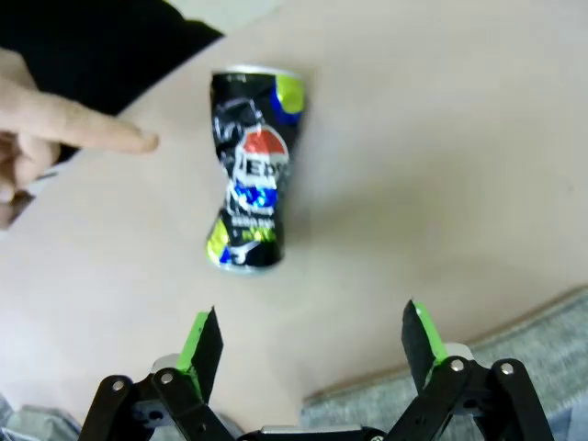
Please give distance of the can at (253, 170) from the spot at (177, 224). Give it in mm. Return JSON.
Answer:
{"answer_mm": 101}
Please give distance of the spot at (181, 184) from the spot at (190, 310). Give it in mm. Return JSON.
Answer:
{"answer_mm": 105}
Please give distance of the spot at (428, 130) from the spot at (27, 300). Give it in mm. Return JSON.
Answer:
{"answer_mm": 485}
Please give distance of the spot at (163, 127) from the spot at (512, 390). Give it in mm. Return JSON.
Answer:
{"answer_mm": 246}
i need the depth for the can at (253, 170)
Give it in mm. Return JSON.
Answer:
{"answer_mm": 171}
